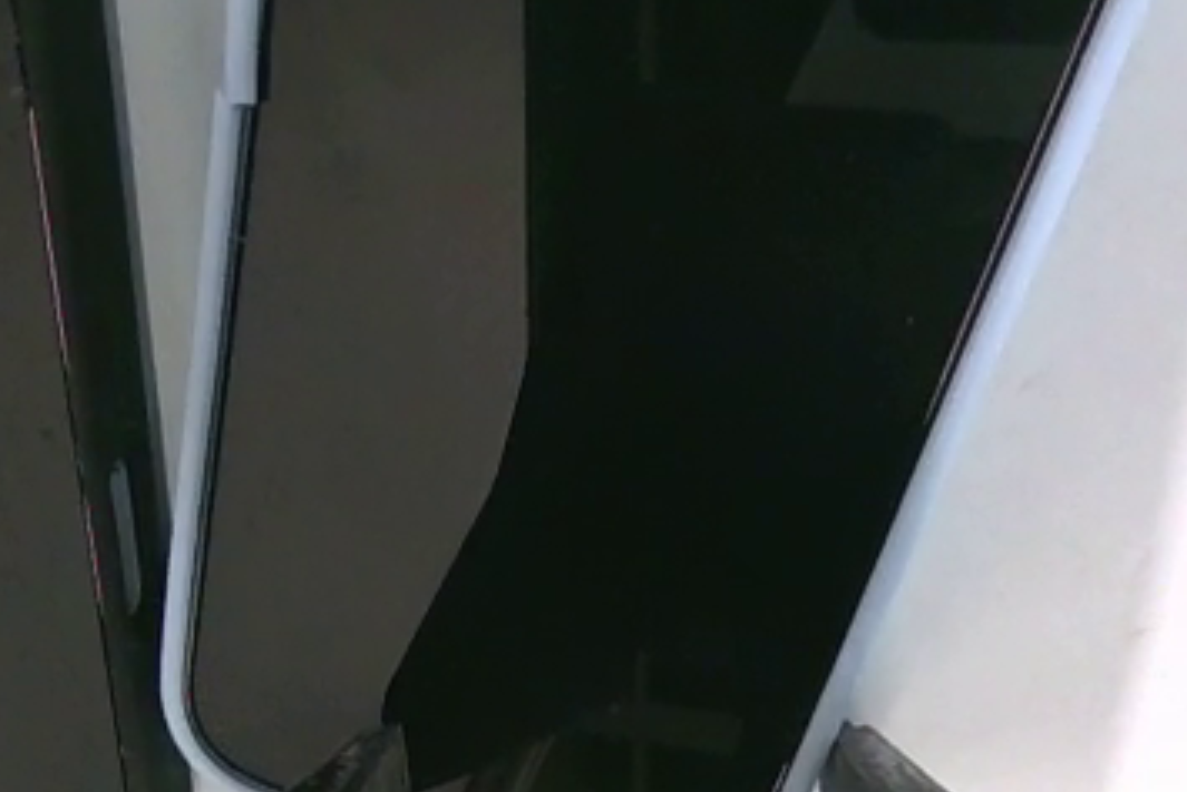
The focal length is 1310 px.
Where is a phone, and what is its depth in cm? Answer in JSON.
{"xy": [640, 125], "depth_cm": 11.9}
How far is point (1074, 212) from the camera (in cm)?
12.4
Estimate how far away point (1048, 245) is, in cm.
12.4
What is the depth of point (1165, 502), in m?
0.135
